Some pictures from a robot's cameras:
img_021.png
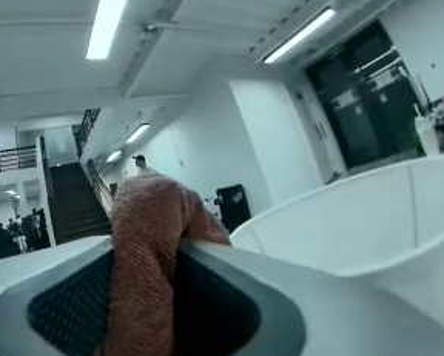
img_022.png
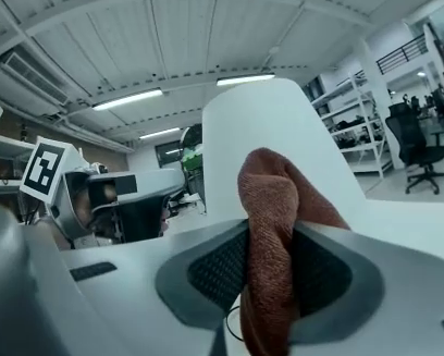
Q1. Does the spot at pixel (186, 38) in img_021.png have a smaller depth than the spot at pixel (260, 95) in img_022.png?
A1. nope

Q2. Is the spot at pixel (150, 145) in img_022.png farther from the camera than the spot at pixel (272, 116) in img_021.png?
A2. yep

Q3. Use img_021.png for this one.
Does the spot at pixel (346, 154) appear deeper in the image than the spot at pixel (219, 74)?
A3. yep

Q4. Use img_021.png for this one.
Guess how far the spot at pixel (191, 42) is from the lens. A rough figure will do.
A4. roughly 2.7 meters

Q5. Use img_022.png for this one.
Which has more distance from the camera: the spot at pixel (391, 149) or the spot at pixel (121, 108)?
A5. the spot at pixel (121, 108)

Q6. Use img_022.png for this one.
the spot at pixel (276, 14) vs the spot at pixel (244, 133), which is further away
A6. the spot at pixel (276, 14)

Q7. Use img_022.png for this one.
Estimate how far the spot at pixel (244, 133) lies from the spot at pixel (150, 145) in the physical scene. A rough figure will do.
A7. roughly 5.3 meters

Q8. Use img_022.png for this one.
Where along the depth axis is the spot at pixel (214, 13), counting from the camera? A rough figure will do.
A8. roughly 1.5 meters

